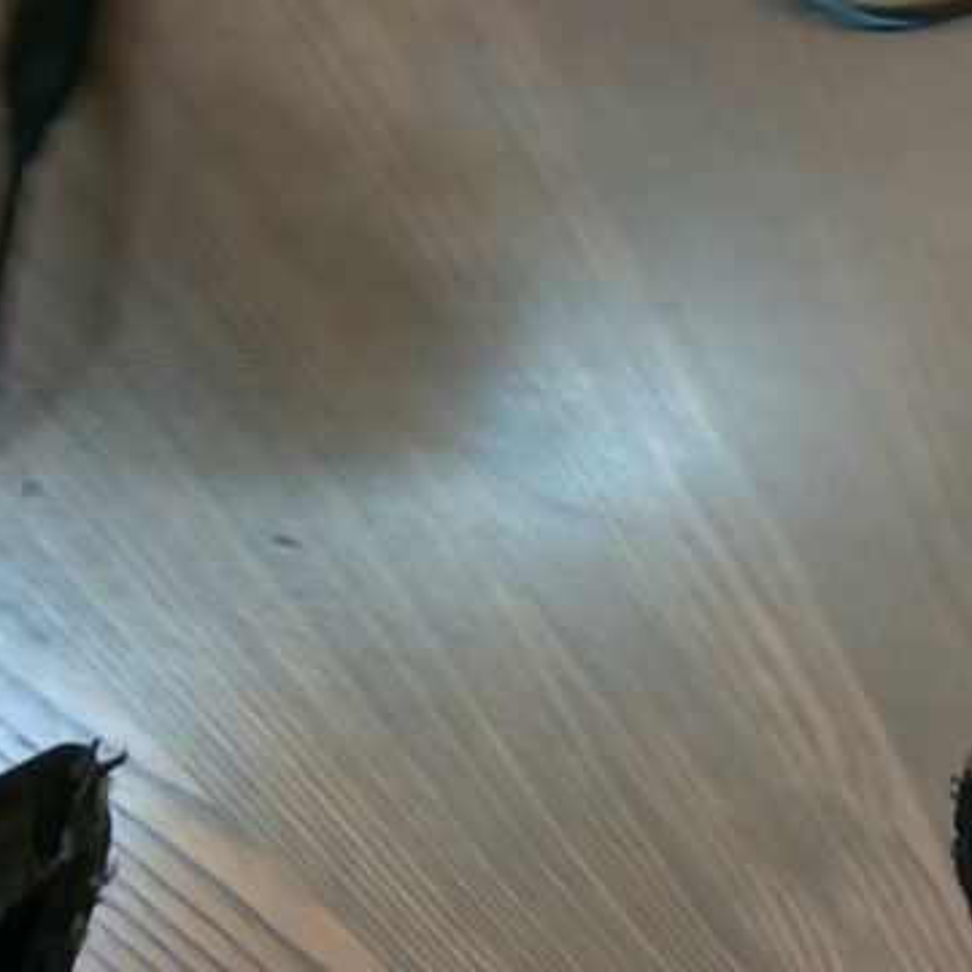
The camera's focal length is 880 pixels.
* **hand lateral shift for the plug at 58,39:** 4 in left
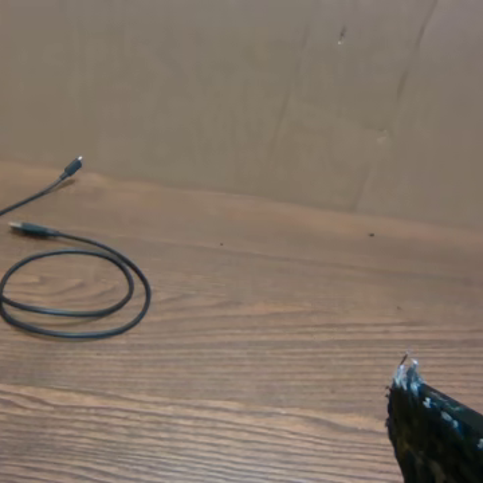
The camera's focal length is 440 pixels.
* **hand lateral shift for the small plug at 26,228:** 6 in left
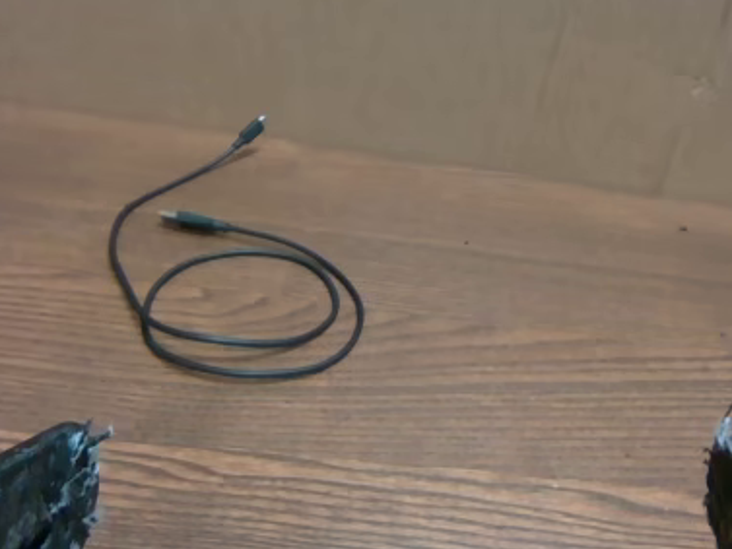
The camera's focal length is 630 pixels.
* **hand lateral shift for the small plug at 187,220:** 6 in left
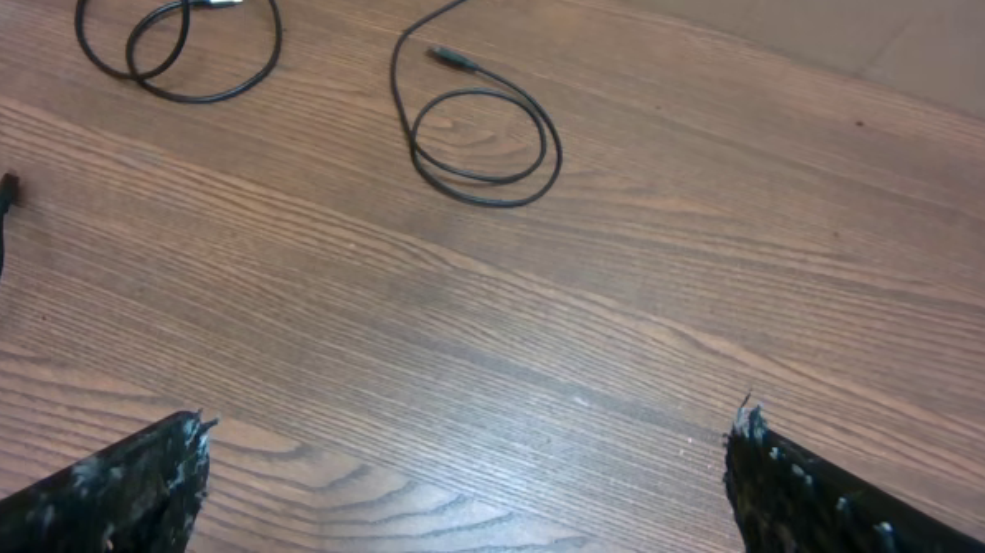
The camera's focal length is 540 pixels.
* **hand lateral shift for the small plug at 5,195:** 12 in left
